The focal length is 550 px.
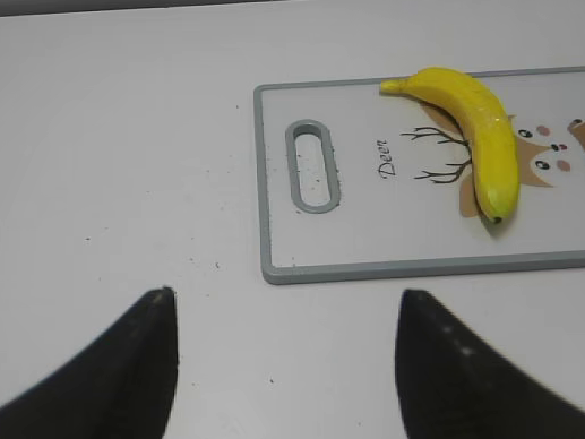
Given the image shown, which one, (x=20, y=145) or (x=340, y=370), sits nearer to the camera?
(x=340, y=370)

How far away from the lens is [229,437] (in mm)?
352

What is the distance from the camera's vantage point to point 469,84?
1.652ft

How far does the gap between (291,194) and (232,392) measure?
173 millimetres

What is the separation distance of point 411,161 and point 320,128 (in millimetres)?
90

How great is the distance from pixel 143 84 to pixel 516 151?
0.367 meters

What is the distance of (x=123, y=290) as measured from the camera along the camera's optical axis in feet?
1.365

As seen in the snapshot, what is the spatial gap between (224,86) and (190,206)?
0.533 ft

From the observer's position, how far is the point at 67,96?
55.7 cm

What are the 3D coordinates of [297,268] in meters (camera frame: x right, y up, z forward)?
(0.003, -0.037, 0.423)

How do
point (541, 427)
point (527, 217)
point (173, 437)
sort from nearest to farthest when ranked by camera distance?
point (541, 427)
point (173, 437)
point (527, 217)

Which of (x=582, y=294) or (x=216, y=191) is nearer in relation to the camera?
(x=582, y=294)

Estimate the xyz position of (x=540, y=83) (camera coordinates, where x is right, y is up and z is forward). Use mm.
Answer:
(248, 137, 562)

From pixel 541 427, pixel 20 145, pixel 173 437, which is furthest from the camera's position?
pixel 20 145

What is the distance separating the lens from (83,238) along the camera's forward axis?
1.463ft

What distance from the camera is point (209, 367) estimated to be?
14.93 inches

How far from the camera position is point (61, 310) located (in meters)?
0.405

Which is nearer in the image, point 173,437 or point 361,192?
point 173,437

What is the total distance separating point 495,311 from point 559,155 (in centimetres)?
17.7

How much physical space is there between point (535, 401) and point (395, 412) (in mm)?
300

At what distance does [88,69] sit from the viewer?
1.923 ft

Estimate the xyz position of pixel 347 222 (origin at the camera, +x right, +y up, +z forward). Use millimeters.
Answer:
(45, -2, 452)

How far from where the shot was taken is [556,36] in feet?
2.025
